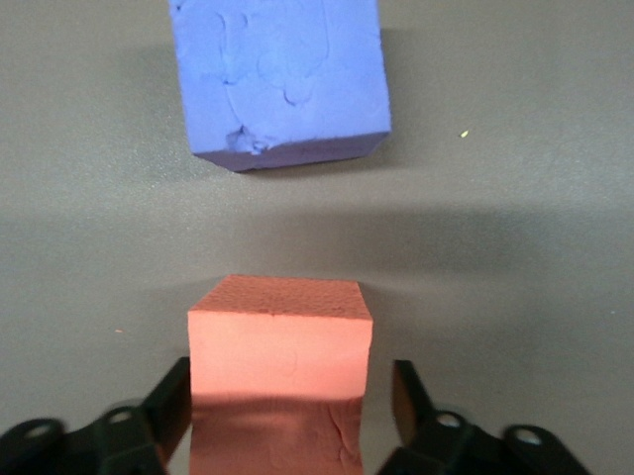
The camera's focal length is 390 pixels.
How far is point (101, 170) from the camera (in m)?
0.173
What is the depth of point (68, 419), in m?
0.184
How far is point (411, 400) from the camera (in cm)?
12.4
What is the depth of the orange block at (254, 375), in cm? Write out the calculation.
True size: about 5.6 cm
Endpoints: (191, 375), (366, 375)
Size in pixels = 366 - 191 = 175 px
Depth = focal length * true size / size in pixels = 390 * 5.6 / 175 = 12.5 cm
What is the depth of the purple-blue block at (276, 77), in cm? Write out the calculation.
True size: about 6.0 cm
Endpoints: (181, 89), (382, 64)
Size in pixels = sqrt((382 - 181)^2 + (89 - 64)^2) = 203 px
Depth = focal length * true size / size in pixels = 390 * 6.0 / 203 = 11.5 cm
